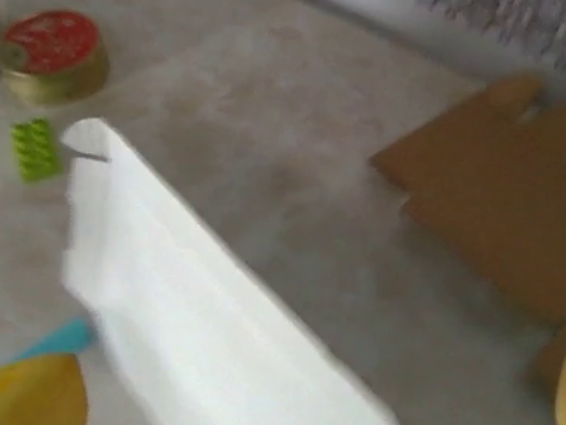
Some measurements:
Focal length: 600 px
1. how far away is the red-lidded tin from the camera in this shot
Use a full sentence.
Looking through the camera, the red-lidded tin is about 53.9 centimetres away.
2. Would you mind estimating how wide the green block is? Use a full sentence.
The green block has a width of 3.1 centimetres.
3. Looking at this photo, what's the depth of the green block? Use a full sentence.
The distance between the lens and the green block is 49.9 centimetres.
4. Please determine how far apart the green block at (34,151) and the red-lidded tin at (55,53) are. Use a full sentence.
The green block and the red-lidded tin are 9.7 centimetres apart.
